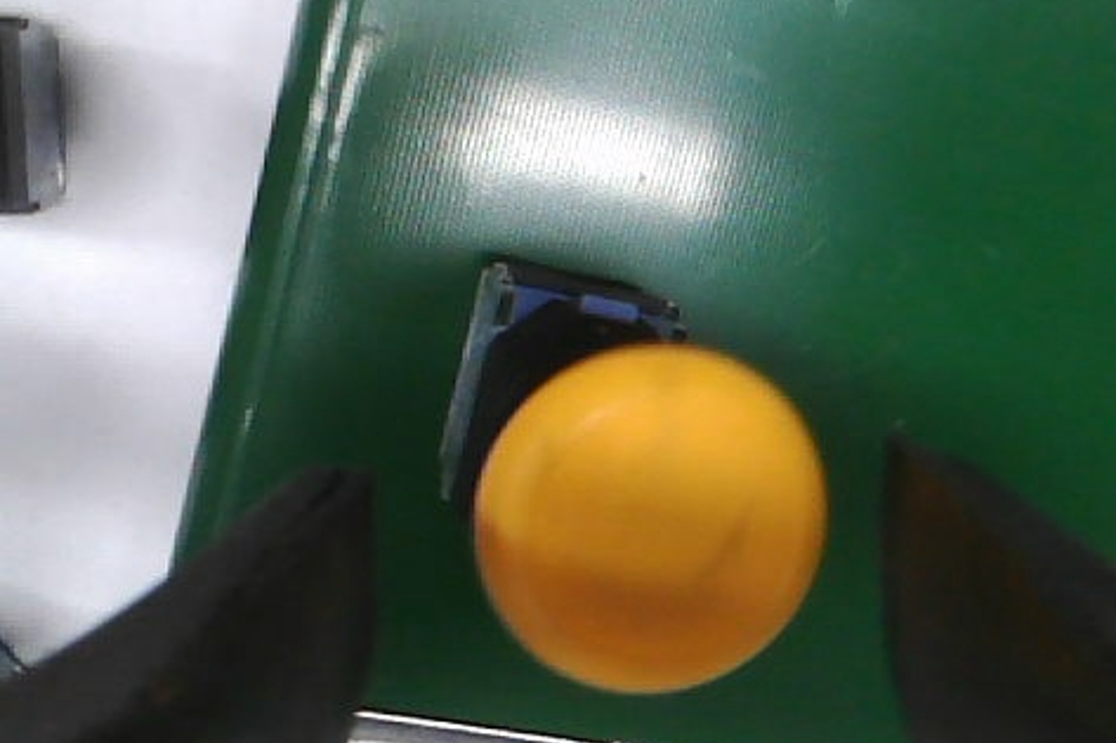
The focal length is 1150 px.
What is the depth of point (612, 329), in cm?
17.6
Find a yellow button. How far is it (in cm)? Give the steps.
Pixel: (652, 494)
Edge pixels: (475, 518), (824, 518)
Size in the image = 824 - 475 = 349 px
True size ~ 4.4 cm
Depth = focal length * true size / size in the image = 1150 * 4.4 / 349 = 14.5 cm
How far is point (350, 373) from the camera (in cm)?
18.5
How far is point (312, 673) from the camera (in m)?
0.10
